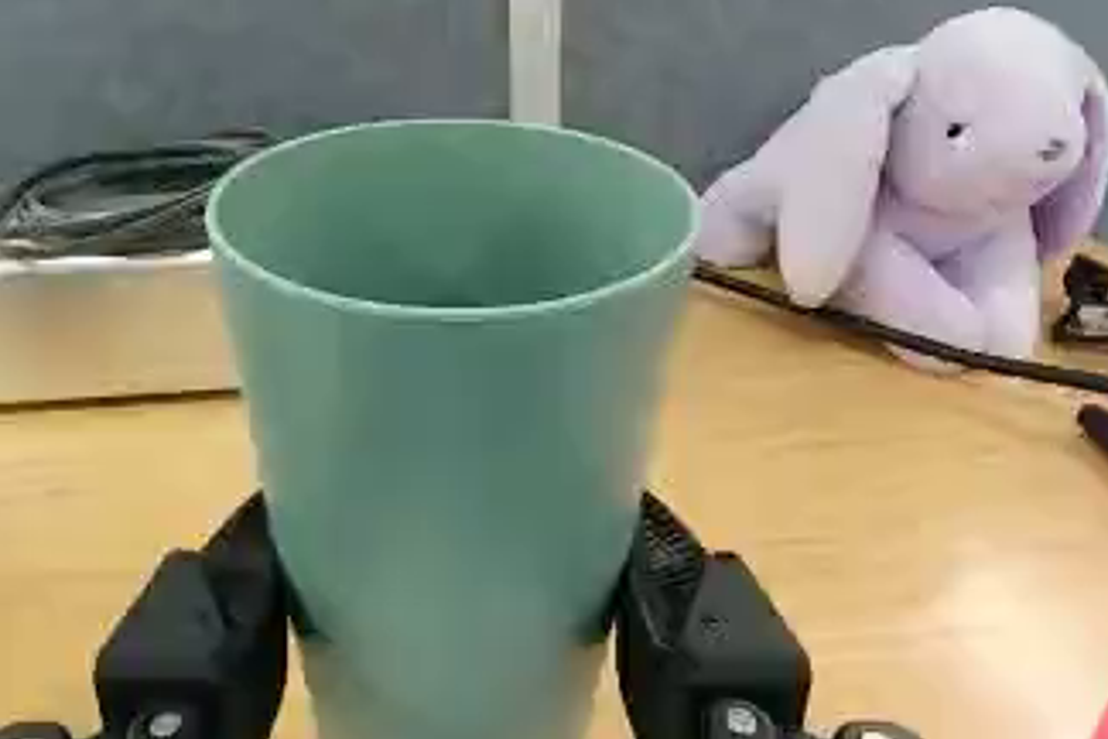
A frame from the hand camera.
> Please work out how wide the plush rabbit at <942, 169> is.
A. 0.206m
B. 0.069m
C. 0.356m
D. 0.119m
A
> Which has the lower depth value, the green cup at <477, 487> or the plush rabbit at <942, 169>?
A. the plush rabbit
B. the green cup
B
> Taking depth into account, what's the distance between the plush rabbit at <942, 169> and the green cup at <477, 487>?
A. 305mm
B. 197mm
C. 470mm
C
